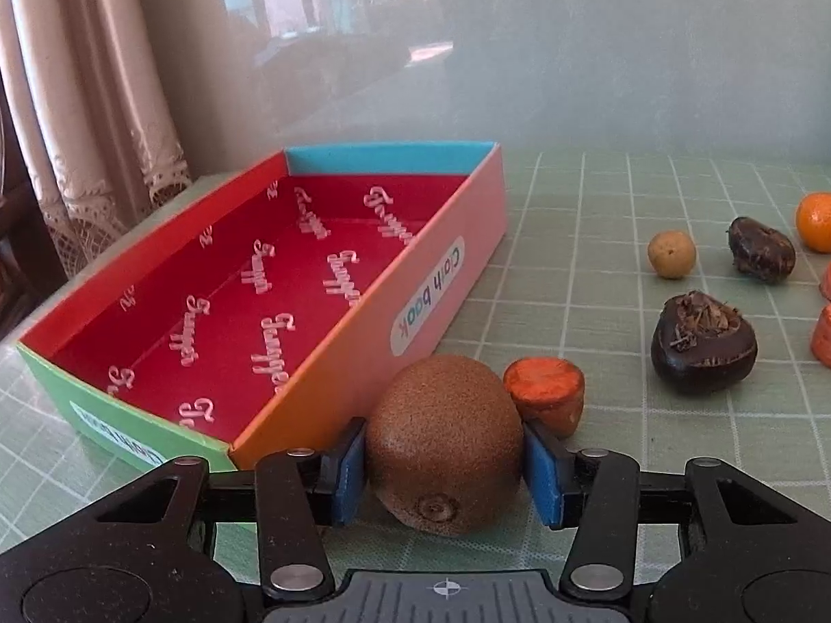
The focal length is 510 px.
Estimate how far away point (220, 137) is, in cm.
58.4
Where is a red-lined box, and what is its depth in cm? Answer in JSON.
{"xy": [448, 217], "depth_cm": 22.9}
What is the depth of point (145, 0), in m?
0.488
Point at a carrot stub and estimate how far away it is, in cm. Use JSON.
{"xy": [545, 387], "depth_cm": 17.6}
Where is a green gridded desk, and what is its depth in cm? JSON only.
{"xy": [682, 433], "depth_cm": 18.0}
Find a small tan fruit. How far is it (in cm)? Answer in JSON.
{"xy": [672, 255], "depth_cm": 25.0}
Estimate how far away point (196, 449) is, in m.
0.128
